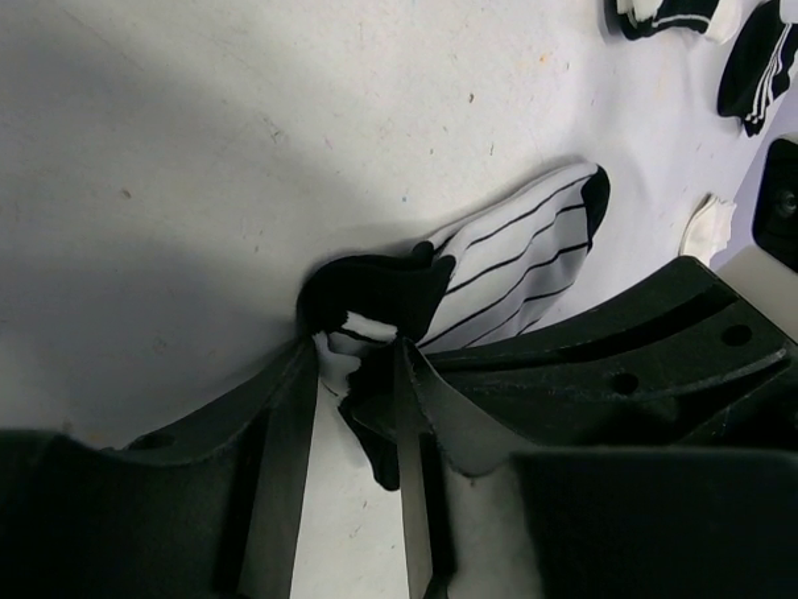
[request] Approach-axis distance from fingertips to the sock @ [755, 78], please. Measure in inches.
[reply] About 11.9 inches
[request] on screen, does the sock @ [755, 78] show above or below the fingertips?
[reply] Above
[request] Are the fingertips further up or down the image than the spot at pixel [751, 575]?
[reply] Up
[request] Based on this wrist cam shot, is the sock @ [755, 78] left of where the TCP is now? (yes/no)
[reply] No
